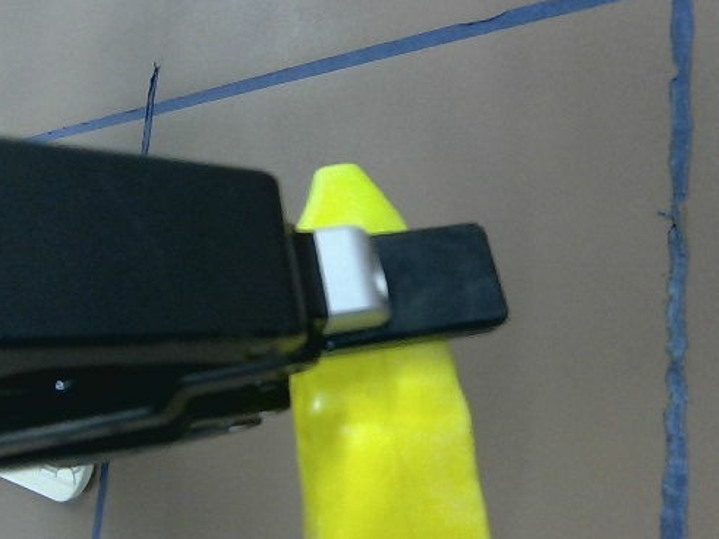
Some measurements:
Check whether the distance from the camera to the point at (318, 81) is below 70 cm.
yes

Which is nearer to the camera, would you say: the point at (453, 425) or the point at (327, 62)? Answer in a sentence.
Between the point at (453, 425) and the point at (327, 62), the one that comes first in depth is the point at (453, 425).

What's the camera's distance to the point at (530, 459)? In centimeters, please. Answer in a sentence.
From the lens, the point at (530, 459) is about 31.7 cm away.

